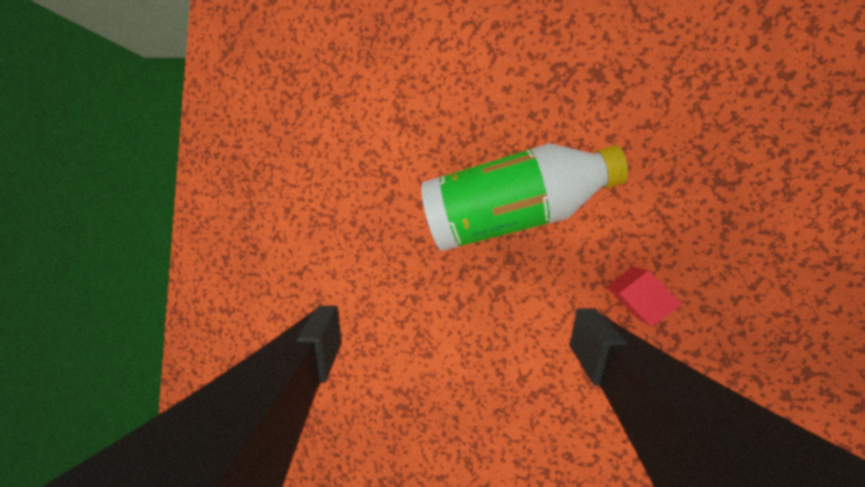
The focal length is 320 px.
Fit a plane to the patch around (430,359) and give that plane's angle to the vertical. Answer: 90°.
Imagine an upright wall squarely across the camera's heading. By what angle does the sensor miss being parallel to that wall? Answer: 78°.
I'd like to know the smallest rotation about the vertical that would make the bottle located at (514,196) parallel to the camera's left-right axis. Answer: 15°.
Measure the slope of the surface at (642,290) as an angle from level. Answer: 0°.
